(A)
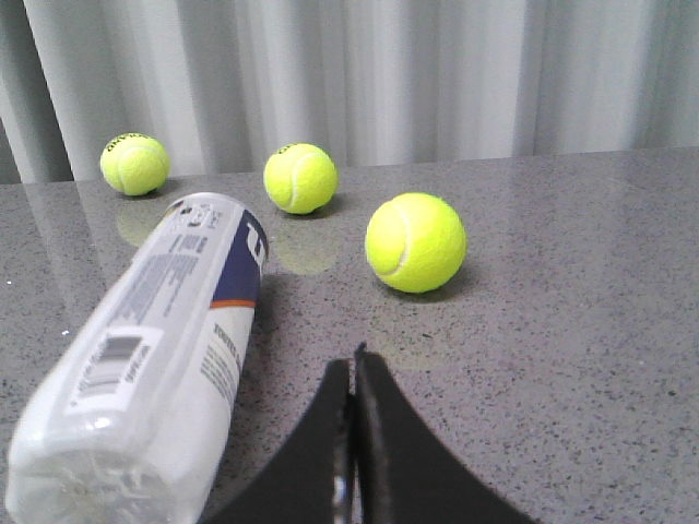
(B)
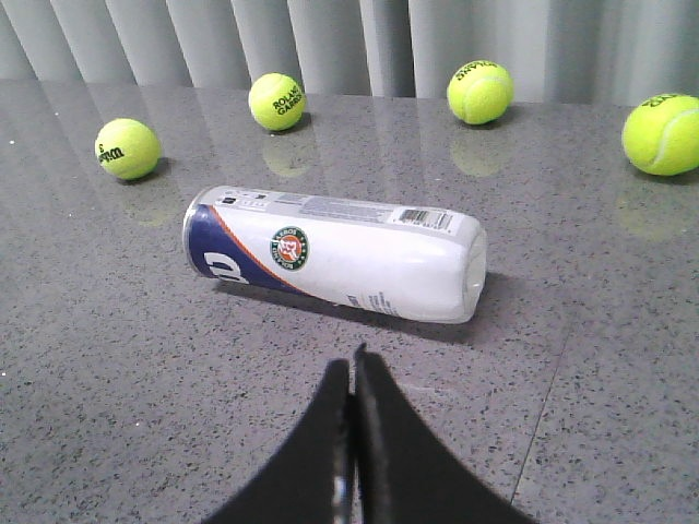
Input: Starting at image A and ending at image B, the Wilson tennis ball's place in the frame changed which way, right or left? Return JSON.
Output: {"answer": "left"}
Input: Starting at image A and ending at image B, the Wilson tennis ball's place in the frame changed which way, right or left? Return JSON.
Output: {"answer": "left"}
